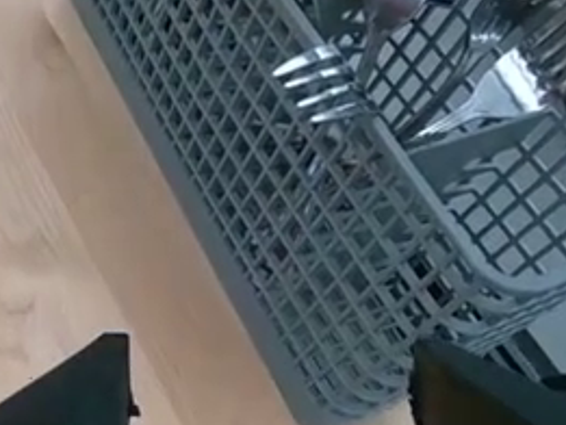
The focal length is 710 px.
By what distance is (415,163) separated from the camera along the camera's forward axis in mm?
261

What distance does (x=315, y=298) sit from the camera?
0.29 meters

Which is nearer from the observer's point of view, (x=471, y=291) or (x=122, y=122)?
(x=471, y=291)

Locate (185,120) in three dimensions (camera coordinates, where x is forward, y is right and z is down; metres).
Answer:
(0.336, -0.048, -0.044)

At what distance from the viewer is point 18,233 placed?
30.1 cm

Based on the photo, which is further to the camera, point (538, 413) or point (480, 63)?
point (480, 63)

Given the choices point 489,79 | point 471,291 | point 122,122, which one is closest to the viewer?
point 471,291

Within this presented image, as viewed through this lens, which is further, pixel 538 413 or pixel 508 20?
pixel 508 20

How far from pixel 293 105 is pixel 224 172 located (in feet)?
0.20

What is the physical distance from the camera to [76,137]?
350mm

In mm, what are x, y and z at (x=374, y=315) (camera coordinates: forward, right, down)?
(264, 33, 38)

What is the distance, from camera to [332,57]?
25.5 centimetres

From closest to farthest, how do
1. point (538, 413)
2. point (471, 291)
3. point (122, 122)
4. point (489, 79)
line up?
point (538, 413) → point (471, 291) → point (489, 79) → point (122, 122)

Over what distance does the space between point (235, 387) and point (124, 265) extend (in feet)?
0.24

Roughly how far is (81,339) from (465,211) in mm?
182

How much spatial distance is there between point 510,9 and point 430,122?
53mm

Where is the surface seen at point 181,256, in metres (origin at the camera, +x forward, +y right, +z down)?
(0.334, -0.050, 0.022)

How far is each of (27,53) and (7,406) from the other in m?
0.34

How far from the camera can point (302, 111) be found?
0.27 metres

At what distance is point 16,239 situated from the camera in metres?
0.30

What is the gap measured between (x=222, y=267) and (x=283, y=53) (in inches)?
4.32

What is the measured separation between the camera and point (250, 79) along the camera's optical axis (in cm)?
29.4

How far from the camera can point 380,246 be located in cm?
25.7
